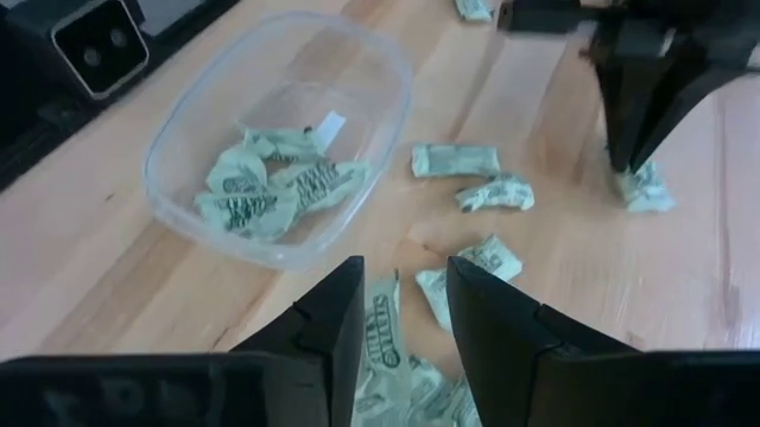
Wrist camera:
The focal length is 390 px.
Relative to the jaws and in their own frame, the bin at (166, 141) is 0.130 m to the left, 0.017 m up and 0.122 m forward.
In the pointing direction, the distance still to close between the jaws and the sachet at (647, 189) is 0.144 m.
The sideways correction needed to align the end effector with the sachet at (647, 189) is 0.166 m to the right.
